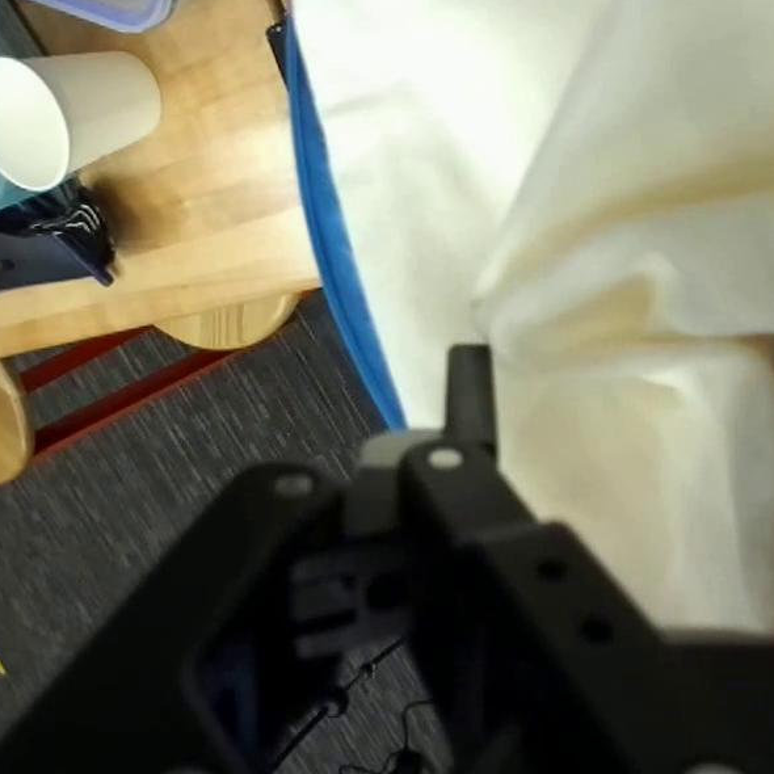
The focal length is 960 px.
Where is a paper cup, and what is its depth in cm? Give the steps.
Position in the image: (63, 106)
Opposite edges: (63, 55), (69, 173)
Span in the image = √((69 − 63)² + (173 − 55)²) = 118 px
Actual span ≈ 7.2 cm
Distance from the camera = focal length × actual span ÷ span in the image = 960 × 7.2 ÷ 118 = 58.6 cm
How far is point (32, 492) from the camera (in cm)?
315.7
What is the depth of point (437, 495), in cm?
11.3
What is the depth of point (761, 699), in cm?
8.6
